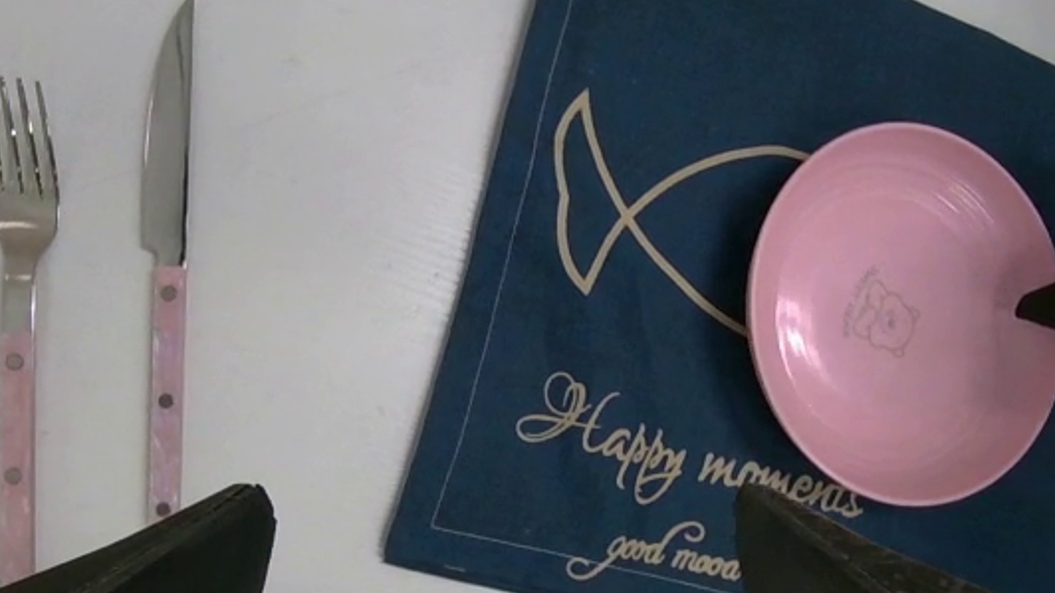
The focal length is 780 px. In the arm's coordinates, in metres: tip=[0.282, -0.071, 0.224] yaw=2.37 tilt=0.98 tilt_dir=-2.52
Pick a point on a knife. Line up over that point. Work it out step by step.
Knife: at (165, 151)
Going straight down, the gripper lands at: (398, 483)
Gap right in the image ≈ -0.101 m
Gap up in the image ≈ 0.144 m
Image right, in the arm's axes = (cos(yaw), sin(yaw)) = (cos(2.37), sin(2.37)) = (-0.717, 0.697)
Image up, in the arm's axes = (-sin(yaw), cos(yaw)) = (-0.697, -0.717)
Move = gap right · image right + gap up · image up = -0.101 · (-0.717, 0.697) + 0.144 · (-0.697, -0.717) = (-0.028, -0.174) m
New position = tip + move = (0.282, -0.071) + (-0.028, -0.174) = (0.254, -0.245) m
Length of the move = √((-0.028)² + (-0.174)²) = 0.176 m
Lined up before the move (within 0.02 m)? 0.176 ≥ 0.02, so no
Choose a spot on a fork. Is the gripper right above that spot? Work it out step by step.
Fork: at (24, 171)
Going straight down, the gripper lands at: (398, 483)
Gap right in the image ≈ -0.154 m
Gap up in the image ≈ 0.129 m
Image right, in the arm's axes = (cos(yaw), sin(yaw)) = (cos(2.37), sin(2.37)) = (-0.717, 0.697)
Image up, in the arm's axes = (-sin(yaw), cos(yaw)) = (-0.697, -0.717)
Move = gap right · image right + gap up · image up = -0.154 · (-0.717, 0.697) + 0.129 · (-0.697, -0.717) = (0.021, -0.200) m
New position = tip + move = (0.282, -0.071) + (0.021, -0.200) = (0.303, -0.271) m
Length of the move = √(0.021² + (-0.200)²) = 0.201 m
Lined up (within 0.02 m)? 0.201 ≥ 0.02, so no
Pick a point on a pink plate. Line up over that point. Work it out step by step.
Pink plate: at (903, 246)
Going straight down, the gripper lands at: (398, 483)
Gap right in the image ≈ 0.273 m
Gap up in the image ≈ 0.126 m
Image right, in the arm's axes = (cos(yaw), sin(yaw)) = (cos(2.37), sin(2.37)) = (-0.717, 0.697)
Image up, in the arm's axes = (-sin(yaw), cos(yaw)) = (-0.697, -0.717)
Move = gap right · image right + gap up · image up = 0.273 · (-0.717, 0.697) + 0.126 · (-0.697, -0.717) = (-0.284, 0.100) m
New position = tip + move = (0.282, -0.071) + (-0.284, 0.100) = (-0.002, 0.029) m
Length of the move = √((-0.284)² + 0.100²) = 0.301 m
Lined up before the move (within 0.02 m)? 0.301 ≥ 0.02, so no
